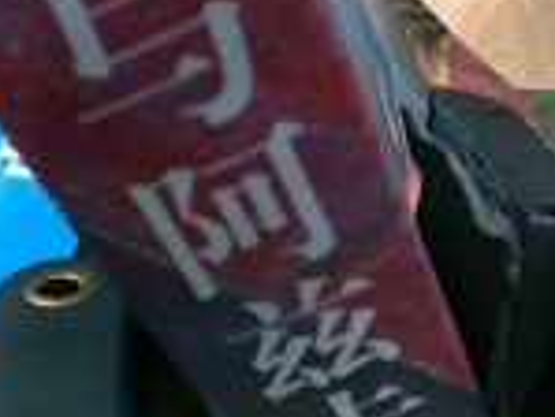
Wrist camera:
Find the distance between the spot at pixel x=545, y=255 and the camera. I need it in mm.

77 mm

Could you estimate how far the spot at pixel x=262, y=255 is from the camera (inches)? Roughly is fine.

2 in

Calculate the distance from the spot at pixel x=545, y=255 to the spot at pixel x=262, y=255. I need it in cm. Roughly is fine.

3 cm

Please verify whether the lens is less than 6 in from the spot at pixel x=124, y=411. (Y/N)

Y

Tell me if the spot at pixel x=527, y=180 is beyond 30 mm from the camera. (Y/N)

Y

